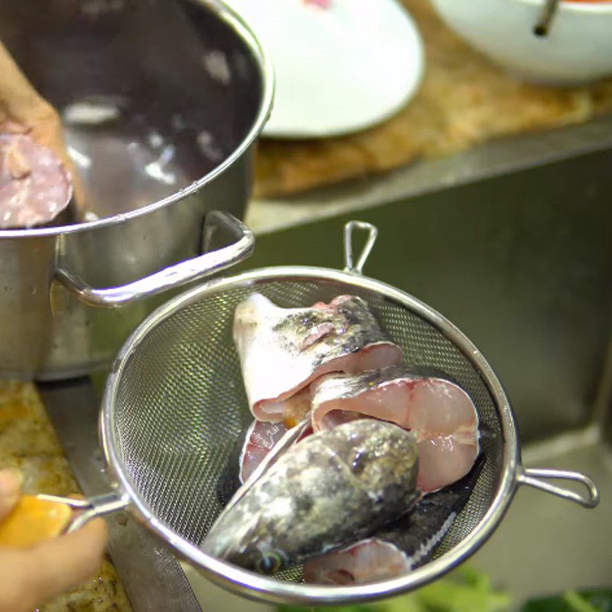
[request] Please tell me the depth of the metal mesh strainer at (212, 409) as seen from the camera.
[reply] 85.3 centimetres
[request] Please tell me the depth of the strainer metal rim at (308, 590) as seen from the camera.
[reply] 68.3 centimetres
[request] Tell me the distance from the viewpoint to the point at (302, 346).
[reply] 79.5 centimetres
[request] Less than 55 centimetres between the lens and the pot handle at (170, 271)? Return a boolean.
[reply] False
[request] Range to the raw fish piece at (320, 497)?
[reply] 70.5 centimetres
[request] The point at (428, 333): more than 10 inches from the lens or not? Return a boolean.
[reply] True
